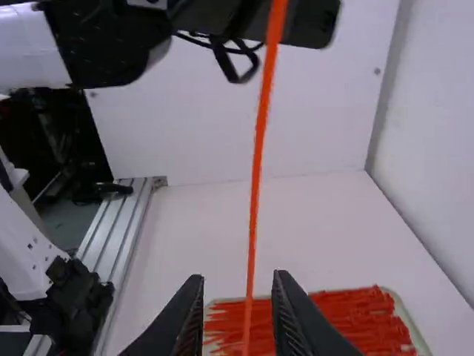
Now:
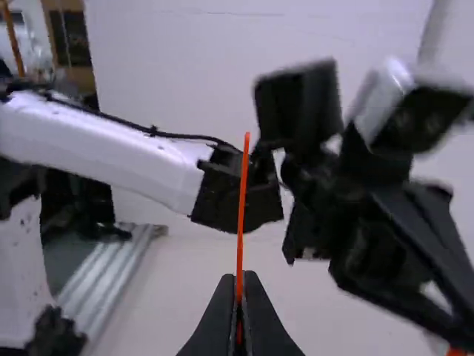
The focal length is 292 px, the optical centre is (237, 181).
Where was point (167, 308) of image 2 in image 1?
[182, 250]
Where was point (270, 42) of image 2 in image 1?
out of view
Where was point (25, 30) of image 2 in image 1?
out of view
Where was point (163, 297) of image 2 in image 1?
[176, 242]
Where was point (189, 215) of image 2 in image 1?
moved
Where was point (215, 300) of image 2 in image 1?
on the gripper
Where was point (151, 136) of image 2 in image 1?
moved
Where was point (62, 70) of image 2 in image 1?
hidden
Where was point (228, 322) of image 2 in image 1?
on the gripper
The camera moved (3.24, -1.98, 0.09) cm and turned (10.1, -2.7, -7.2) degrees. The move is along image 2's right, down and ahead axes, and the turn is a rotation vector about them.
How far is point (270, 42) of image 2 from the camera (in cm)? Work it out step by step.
Match in image 1: out of view, so can't triangulate
Estimated depth ~ 66.0 cm
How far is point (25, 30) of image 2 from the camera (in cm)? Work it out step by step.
Match in image 1: out of view, so can't triangulate
Estimated depth ~ 312.0 cm
